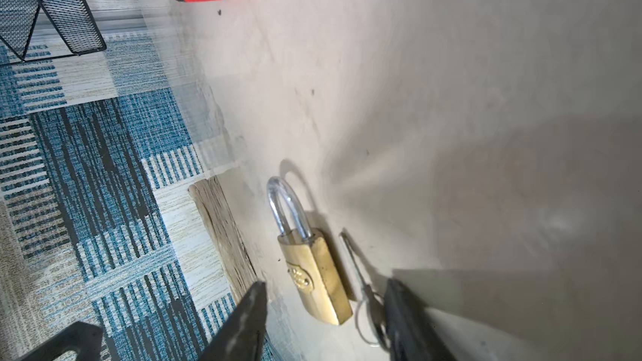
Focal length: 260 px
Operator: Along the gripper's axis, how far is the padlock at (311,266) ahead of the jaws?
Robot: Estimated 2 cm.
